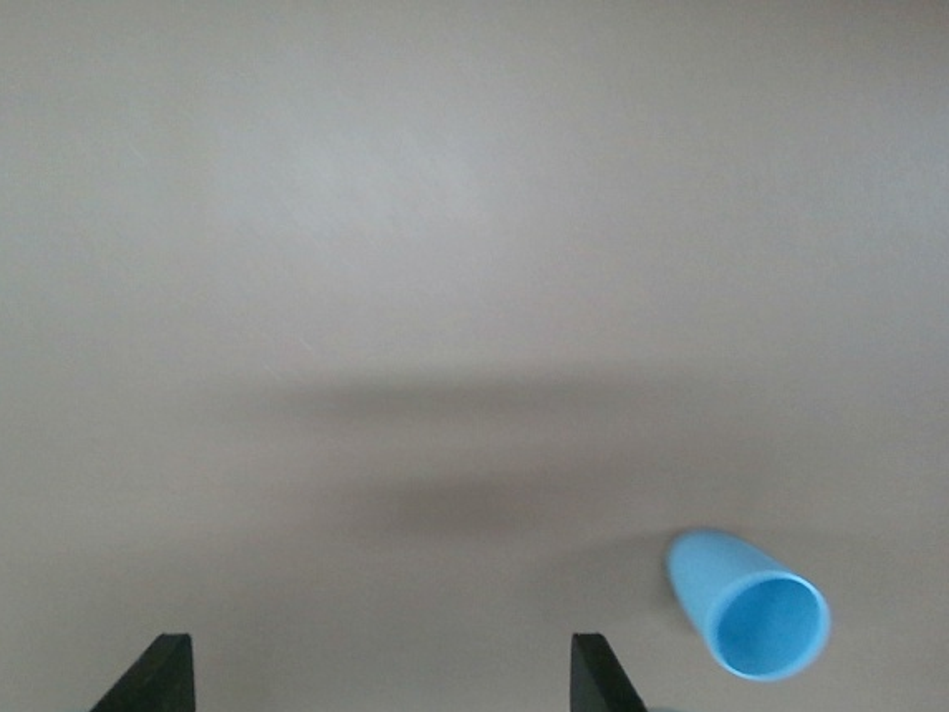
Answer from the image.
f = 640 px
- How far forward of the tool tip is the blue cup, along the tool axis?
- ~28.8 centimetres.
